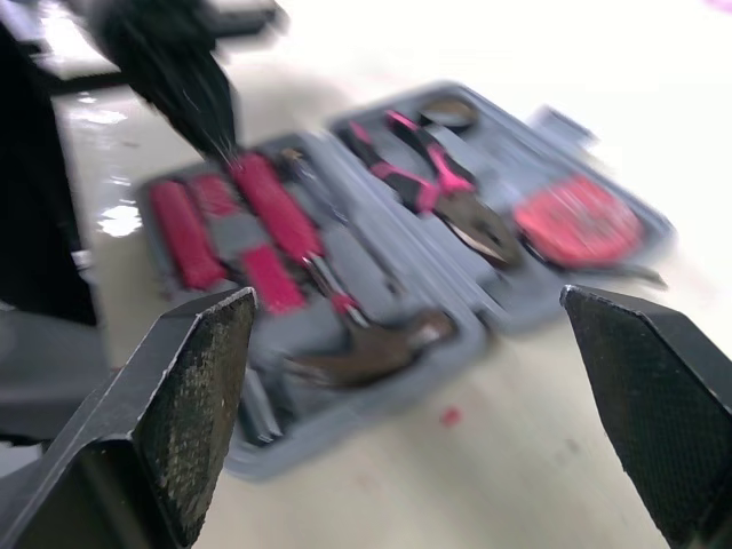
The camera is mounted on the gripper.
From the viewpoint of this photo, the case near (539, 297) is 0.22 m away.
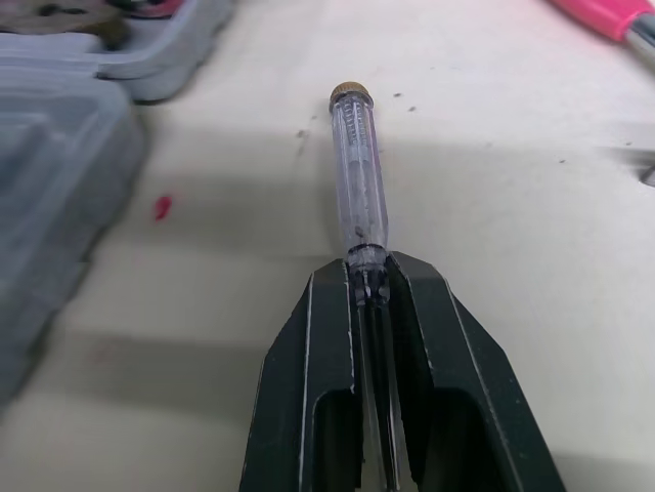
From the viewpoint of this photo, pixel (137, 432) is 0.09 m away.
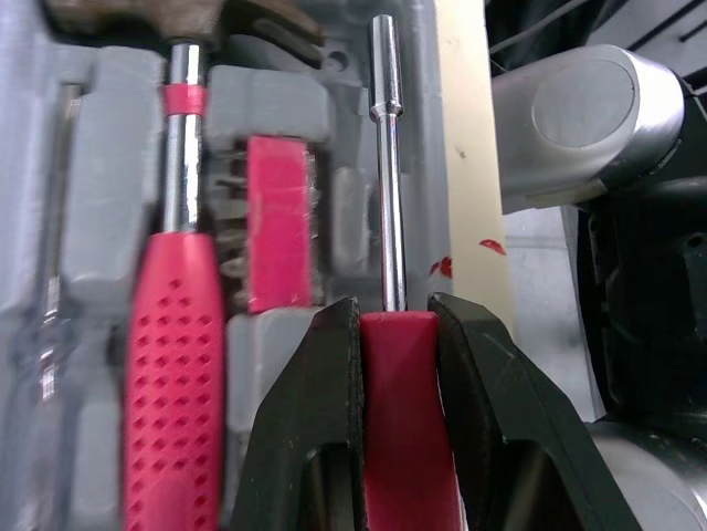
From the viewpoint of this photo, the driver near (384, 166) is 0.11 m away.
